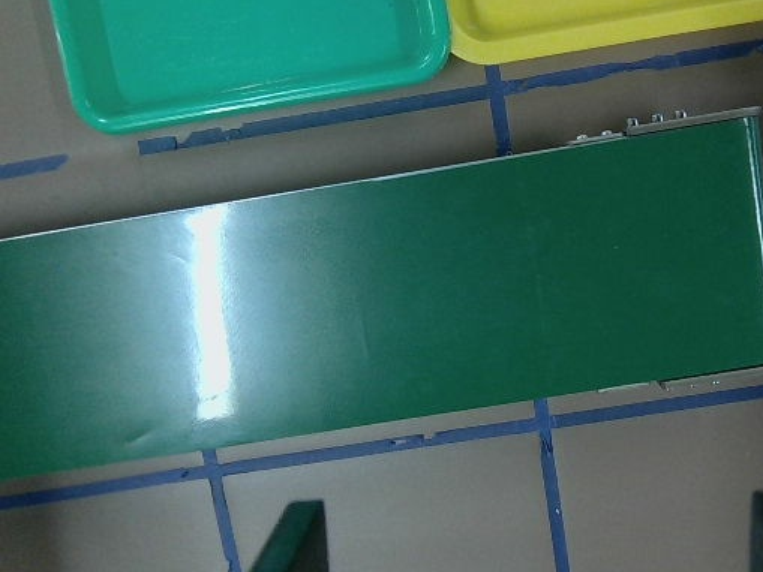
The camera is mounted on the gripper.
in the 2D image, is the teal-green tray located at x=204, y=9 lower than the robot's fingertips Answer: no
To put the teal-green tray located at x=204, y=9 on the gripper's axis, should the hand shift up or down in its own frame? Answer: up
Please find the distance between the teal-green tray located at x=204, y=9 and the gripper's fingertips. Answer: about 42.7 centimeters
